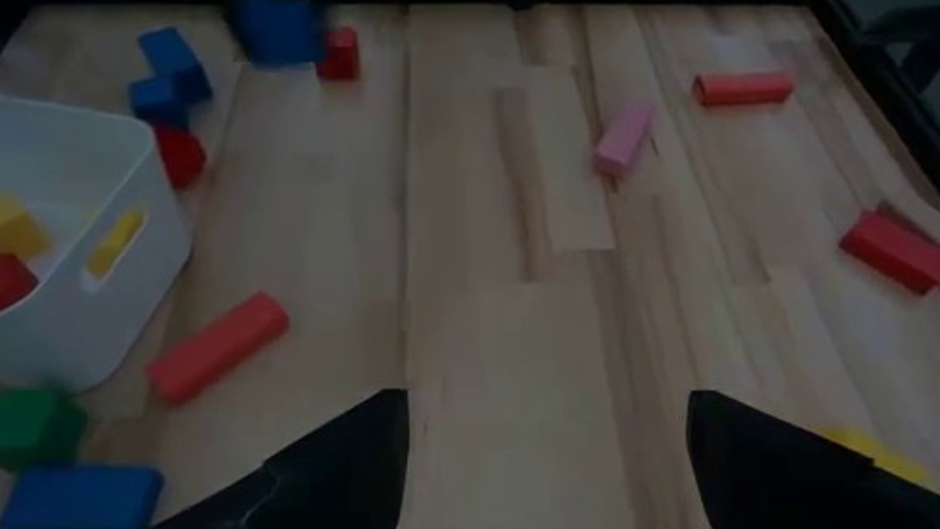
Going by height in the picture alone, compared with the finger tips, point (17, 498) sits lower.
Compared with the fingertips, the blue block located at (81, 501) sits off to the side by 20.0 centimetres to the left.
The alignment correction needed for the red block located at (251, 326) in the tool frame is 14.6 centimetres to the left and 7.0 centimetres down.
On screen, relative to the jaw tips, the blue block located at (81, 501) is lower.
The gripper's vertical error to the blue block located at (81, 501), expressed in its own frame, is 12.3 centimetres down.
